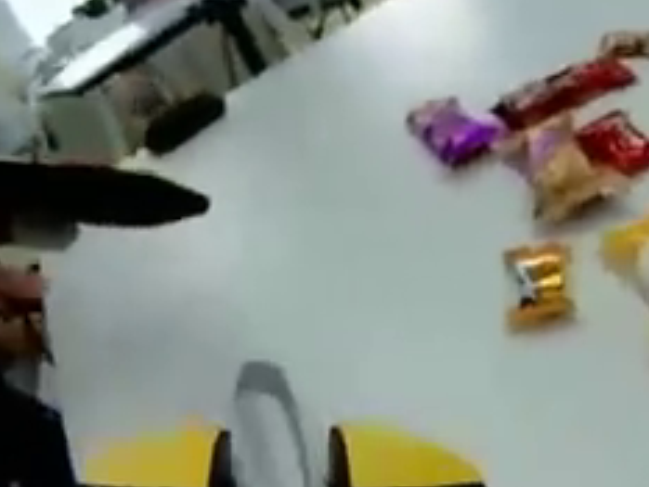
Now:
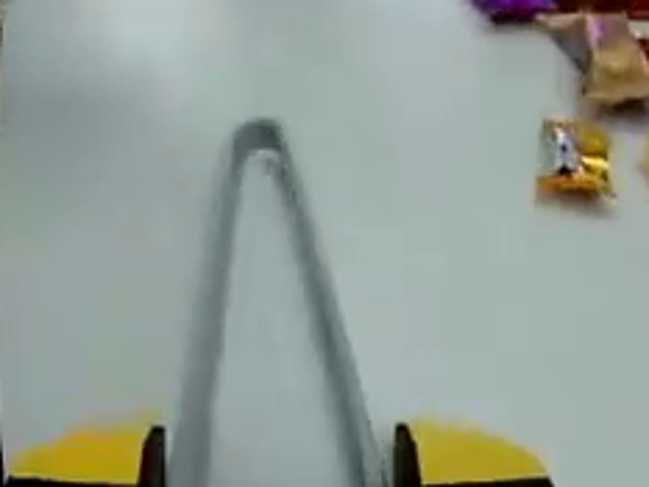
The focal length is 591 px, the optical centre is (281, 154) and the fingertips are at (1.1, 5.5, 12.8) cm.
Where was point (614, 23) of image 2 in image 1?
[554, 129]
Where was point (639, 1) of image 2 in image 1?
[578, 87]
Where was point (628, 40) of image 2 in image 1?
[567, 144]
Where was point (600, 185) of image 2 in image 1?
[560, 304]
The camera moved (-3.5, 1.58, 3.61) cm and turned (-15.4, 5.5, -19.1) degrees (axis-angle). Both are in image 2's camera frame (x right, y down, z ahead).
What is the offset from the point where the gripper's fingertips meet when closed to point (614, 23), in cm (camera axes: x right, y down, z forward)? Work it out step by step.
Match in image 1: (554, 129)
Lens distortion: too large to triangulate
Depth ≈ 22.9 cm
Right of the camera ≈ 14.8 cm
Down from the camera ≈ -5.8 cm
Offset = (right, down, depth) − fingertips = (14.8, -5.8, 22.9) − (1.1, 5.5, 12.8) = (13.7, -11.3, 10.1) cm
Between the fingers? no
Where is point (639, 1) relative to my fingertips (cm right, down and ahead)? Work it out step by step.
Match in image 1: (578, 87)
Lens distortion: too large to triangulate
Depth ≈ 27.0 cm
Right of the camera ≈ 19.4 cm
Down from the camera ≈ -8.3 cm
Offset = (right, down, depth) − fingertips = (19.4, -8.3, 27.0) − (1.1, 5.5, 12.8) = (18.3, -13.8, 14.2) cm
Between the fingers? no
